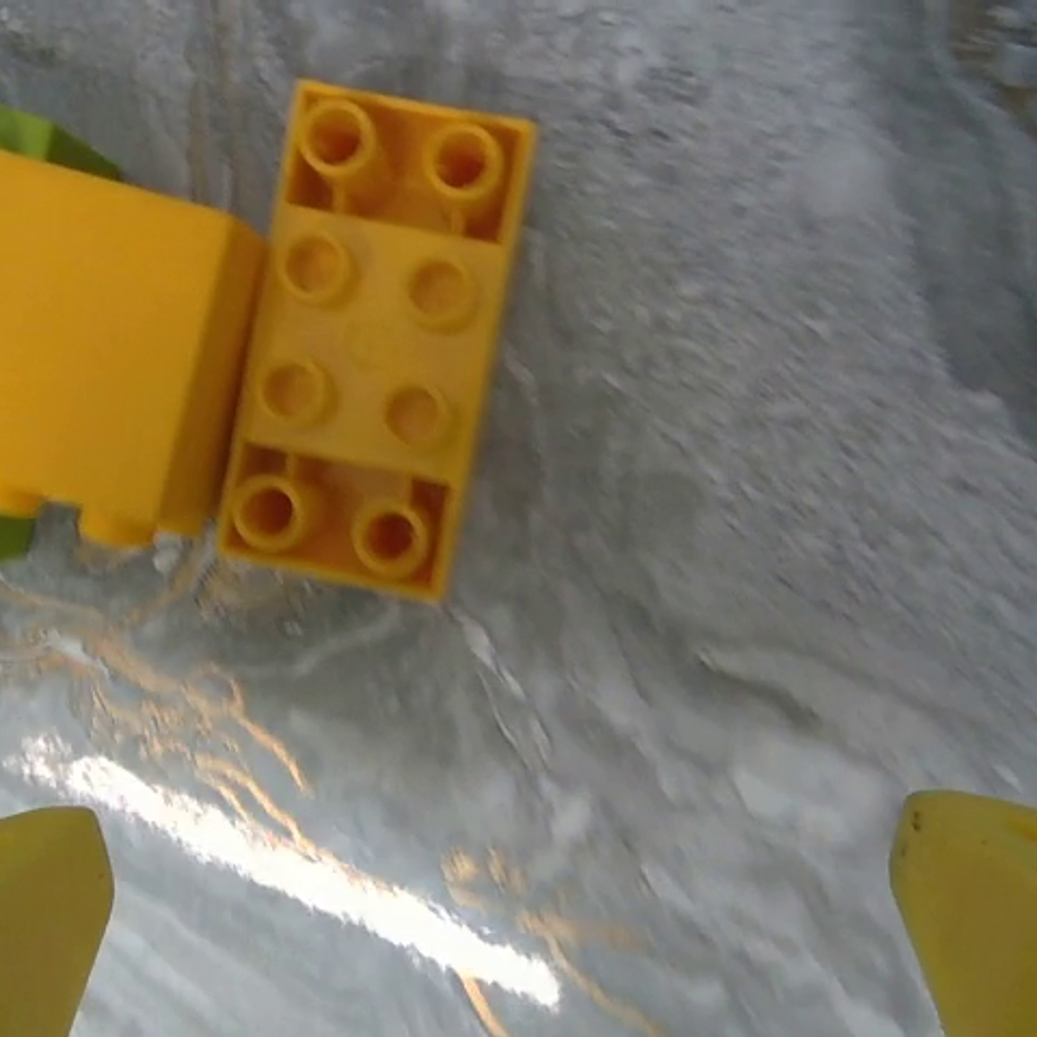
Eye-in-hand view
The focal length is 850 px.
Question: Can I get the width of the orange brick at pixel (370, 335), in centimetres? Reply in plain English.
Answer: The orange brick at pixel (370, 335) is roughly 3.2 centimetres across.

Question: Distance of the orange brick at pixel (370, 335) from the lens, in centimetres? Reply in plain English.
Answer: Along the camera's viewing axis, the orange brick at pixel (370, 335) is 10.9 centimetres out.

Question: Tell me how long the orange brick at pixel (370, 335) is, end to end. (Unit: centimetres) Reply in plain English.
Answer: Along its longest axis, the orange brick at pixel (370, 335) measures 6.3 centimetres.

